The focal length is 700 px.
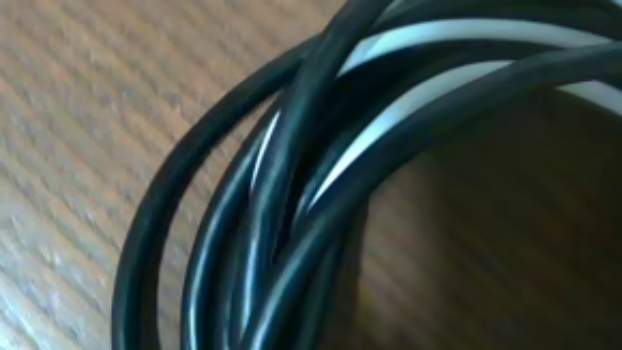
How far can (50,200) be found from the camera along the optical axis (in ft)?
0.343

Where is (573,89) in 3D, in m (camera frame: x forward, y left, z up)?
(0.114, -0.041, 0.013)

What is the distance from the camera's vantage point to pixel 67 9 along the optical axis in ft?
0.361

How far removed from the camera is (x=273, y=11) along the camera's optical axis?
117 millimetres

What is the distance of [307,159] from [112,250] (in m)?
0.034

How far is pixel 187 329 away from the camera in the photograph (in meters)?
0.099

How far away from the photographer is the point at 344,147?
0.098 metres

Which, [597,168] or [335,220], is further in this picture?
[597,168]

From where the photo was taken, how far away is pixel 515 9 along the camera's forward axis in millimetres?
112

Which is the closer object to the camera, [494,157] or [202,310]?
[202,310]

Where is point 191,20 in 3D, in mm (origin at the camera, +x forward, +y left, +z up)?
(114, 20, 25)

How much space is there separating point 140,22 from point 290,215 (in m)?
0.043

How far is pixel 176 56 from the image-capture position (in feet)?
0.369

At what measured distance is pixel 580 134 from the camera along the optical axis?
12.3cm

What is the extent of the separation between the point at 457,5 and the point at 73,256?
0.229 feet

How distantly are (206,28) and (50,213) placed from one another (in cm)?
3.9

